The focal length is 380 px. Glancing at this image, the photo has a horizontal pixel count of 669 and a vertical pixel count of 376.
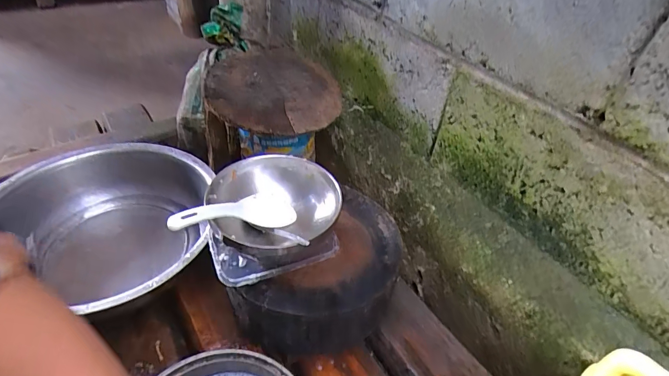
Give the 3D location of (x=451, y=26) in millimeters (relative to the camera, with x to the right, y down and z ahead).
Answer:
(170, -234, 554)

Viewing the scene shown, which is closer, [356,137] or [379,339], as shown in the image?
[379,339]

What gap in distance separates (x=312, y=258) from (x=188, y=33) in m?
1.729

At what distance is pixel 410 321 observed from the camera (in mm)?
642

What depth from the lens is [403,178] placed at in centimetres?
67.7

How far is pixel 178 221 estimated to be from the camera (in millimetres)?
437

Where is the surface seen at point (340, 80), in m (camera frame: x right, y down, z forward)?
(0.014, -0.240, 0.856)

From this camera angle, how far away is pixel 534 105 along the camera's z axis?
0.490 meters

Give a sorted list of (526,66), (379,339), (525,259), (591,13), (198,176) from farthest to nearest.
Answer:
(198,176) > (379,339) > (525,259) > (526,66) > (591,13)

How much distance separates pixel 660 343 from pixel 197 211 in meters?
0.566

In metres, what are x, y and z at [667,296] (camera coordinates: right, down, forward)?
(0.375, 0.122, 0.430)

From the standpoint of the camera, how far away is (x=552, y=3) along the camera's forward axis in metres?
0.432

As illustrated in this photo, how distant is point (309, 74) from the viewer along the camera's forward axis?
0.751 metres

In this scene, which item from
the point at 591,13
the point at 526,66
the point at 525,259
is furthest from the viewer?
the point at 525,259

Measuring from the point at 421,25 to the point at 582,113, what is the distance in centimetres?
27.0

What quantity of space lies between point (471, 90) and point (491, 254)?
0.792 feet

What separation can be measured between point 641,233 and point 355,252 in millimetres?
336

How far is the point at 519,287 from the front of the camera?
0.527 meters

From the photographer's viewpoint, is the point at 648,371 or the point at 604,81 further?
the point at 604,81

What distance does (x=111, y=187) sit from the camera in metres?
0.777

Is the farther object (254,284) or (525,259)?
(525,259)

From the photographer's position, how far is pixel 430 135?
0.663 m

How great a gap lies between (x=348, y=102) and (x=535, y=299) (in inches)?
19.95
